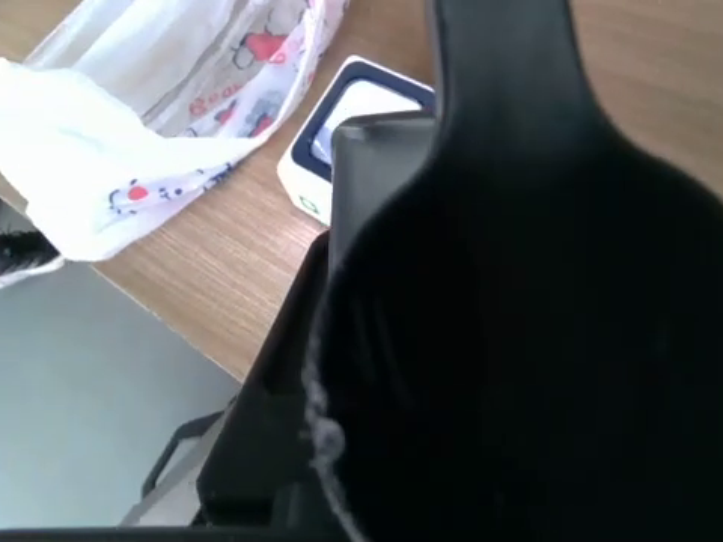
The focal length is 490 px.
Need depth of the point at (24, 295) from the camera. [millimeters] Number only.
1307
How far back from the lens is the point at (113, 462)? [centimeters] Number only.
108.9
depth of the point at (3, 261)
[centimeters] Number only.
129.2
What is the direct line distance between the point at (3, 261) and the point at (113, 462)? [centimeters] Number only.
62.1
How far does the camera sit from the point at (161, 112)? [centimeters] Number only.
47.2
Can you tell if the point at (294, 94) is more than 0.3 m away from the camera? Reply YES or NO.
YES.
